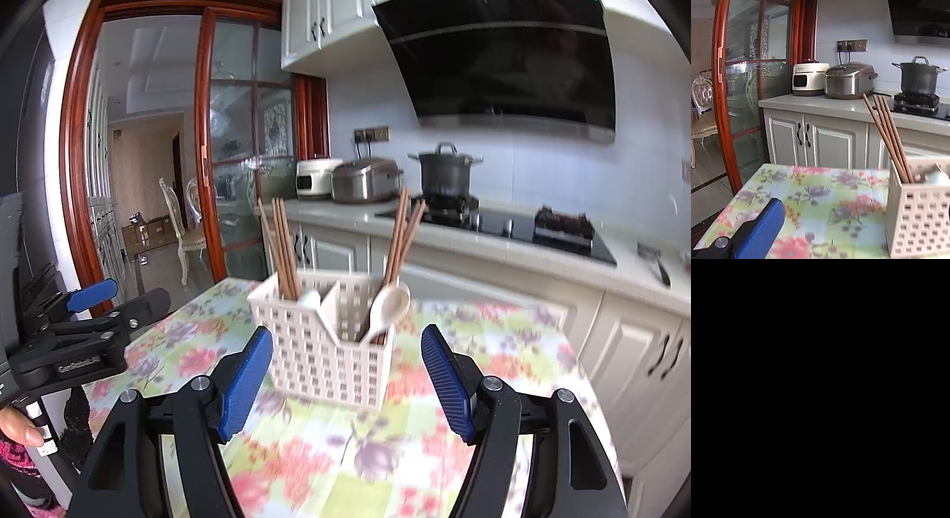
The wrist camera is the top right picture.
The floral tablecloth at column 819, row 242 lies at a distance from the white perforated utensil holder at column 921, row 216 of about 18.3 centimeters.
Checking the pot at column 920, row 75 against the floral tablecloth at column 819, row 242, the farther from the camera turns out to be the pot.
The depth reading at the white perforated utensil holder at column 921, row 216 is 21.5 centimeters.
